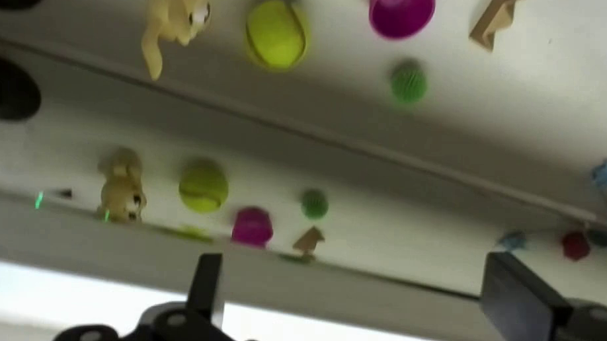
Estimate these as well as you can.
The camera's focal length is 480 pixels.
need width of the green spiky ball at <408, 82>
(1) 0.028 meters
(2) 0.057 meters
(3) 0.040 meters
3
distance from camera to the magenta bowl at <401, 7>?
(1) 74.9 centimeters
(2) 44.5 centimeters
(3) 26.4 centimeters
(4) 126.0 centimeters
2
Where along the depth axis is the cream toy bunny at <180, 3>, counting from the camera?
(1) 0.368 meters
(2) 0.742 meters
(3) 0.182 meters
1
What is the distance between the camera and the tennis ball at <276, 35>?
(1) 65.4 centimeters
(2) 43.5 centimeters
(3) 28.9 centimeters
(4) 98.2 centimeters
2
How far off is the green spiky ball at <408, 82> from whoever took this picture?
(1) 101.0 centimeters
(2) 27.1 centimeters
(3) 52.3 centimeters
3
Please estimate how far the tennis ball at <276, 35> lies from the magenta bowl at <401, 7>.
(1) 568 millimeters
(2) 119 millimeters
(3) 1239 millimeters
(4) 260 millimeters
2
